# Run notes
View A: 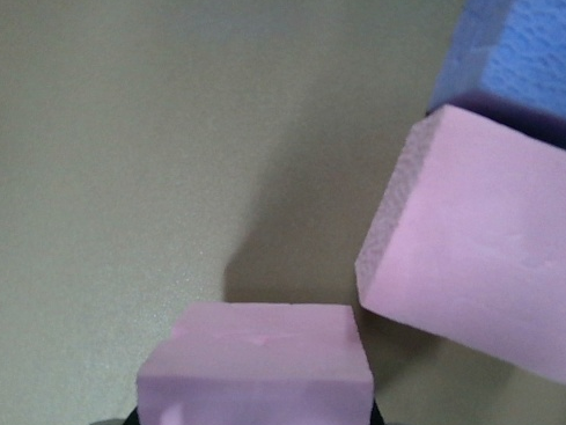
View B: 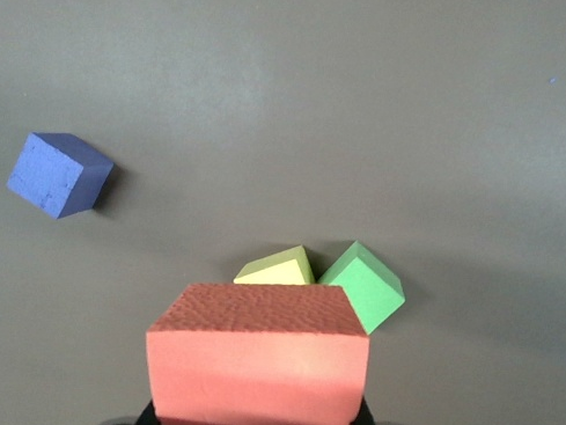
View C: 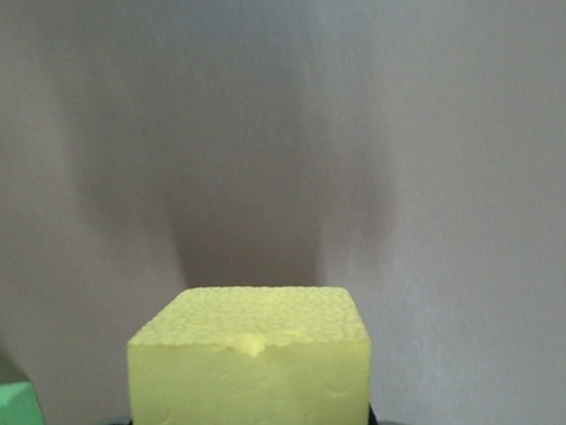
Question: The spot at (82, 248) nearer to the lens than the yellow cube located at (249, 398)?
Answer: no

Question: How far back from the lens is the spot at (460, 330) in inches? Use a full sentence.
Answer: From where the picture was taken, the spot at (460, 330) is about 8.2 in away.

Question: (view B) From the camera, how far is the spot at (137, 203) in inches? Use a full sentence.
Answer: The z-distance from the camera to the spot at (137, 203) is 19.0 in.

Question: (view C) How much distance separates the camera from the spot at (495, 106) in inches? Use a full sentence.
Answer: The distance from the camera to the spot at (495, 106) is 7.7 in.

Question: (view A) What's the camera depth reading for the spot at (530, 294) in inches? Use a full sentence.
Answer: The distance from the camera to the spot at (530, 294) is 4.7 in.

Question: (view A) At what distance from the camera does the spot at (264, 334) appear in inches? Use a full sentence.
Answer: Seen from the camera, the spot at (264, 334) lies at a depth of 5.7 in.

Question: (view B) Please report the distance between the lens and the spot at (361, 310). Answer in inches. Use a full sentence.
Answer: Seen from the camera, the spot at (361, 310) lies at a depth of 15.9 in.

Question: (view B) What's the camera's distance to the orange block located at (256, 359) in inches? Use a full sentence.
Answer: The estimated depth of the orange block located at (256, 359) from the camera is 4.6 in.

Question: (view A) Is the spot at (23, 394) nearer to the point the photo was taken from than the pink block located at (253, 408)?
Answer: no

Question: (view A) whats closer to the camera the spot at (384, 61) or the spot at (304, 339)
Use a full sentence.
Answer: Of the spot at (304, 339) and the spot at (384, 61), the one nearer the lens is the spot at (304, 339).

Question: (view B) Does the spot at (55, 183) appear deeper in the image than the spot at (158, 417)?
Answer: yes

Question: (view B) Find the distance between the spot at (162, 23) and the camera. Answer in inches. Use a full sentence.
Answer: The camera is separated from the spot at (162, 23) by 17.7 in.

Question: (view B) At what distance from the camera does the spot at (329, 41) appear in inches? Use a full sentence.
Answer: Relative to the camera, the spot at (329, 41) sits at a depth of 16.9 in.

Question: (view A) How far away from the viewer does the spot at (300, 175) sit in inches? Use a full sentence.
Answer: The distance between the lens and the spot at (300, 175) is 7.1 in.

